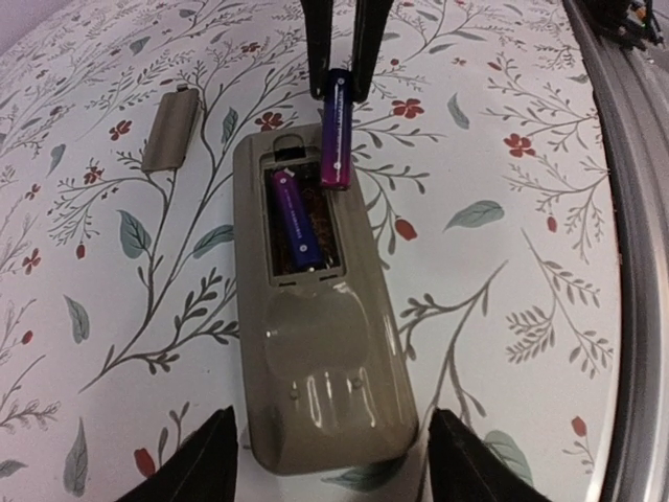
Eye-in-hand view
[request] How far in front of the end effector tip, along its axis, is the purple battery near <338, 117>, in centimeters? Format: JSON
[reply] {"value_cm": 5.7}
[request] pointing at the purple battery near <338, 117>: required horizontal and vertical move
(Unit: centimeters) Format: JSON Positive means right and up.
[reply] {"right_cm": 0.2, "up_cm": 7.7}
